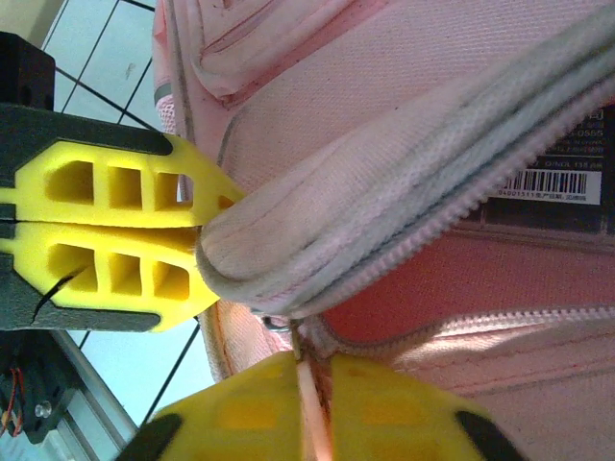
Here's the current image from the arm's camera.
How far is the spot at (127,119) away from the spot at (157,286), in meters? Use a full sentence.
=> The straight-line distance between the spot at (127,119) and the spot at (157,286) is 0.309 m.
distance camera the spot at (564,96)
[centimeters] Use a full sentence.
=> From the viewpoint of this photo, the spot at (564,96) is 6.5 cm away.
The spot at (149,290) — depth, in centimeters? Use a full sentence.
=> The depth of the spot at (149,290) is 10.3 cm.
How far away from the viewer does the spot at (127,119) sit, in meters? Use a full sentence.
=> The depth of the spot at (127,119) is 0.358 m.
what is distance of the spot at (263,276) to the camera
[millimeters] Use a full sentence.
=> The estimated depth of the spot at (263,276) from the camera is 76 mm.
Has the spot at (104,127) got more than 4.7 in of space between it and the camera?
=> no
